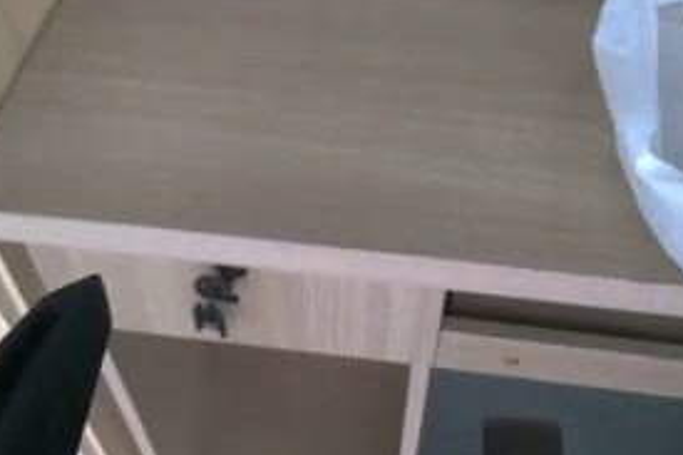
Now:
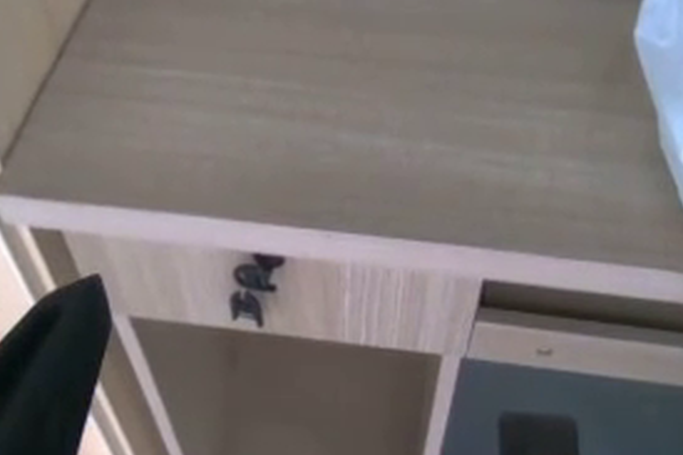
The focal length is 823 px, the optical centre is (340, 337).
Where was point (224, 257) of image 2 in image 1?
[186, 268]
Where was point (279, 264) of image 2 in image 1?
[241, 275]
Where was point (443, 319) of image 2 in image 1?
[408, 329]
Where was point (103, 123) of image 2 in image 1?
[63, 134]
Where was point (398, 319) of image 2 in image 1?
[363, 329]
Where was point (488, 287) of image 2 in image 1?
[451, 297]
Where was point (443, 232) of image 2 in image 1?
[403, 242]
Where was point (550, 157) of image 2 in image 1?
[513, 166]
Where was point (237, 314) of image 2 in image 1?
[200, 325]
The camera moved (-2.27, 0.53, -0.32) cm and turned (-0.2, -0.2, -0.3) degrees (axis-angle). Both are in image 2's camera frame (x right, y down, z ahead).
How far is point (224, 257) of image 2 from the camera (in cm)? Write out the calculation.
In image 1: (186, 268)
Lens distortion: small
Corrected for the turn = (186, 268) rotated by (0.2, 0.2, 0.3) degrees = (189, 264)
Disparity in x = 189 − 224 = -35 px
Pixels from centre = 189 − 340 = -151 px
Depth = (focal length × move right − pixels from centre × move ahead) ÷ disparity = (823 × (-2.27) − (-151) × (-0.32)) ÷ (-35) = (-1868.21 − 48.32) ÷ (-35) = -1916.53 ÷ (-35) = 54.8 cm
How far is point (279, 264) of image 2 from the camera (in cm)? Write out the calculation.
In image 1: (241, 275)
Lens distortion: small
Corrected for the turn = (241, 275) rotated by (0.2, 0.2, 0.3) degrees = (244, 272)
Disparity in x = 244 − 279 = -35 px
Pixels from centre = 244 − 340 = -96 px
Depth = (focal length × move right − pixels from centre × move ahead) ÷ disparity = (823 × (-2.27) − (-96) × (-0.32)) ÷ (-35) = (-1868.21 − 30.72) ÷ (-35) = -1898.93 ÷ (-35) = 54.3 cm
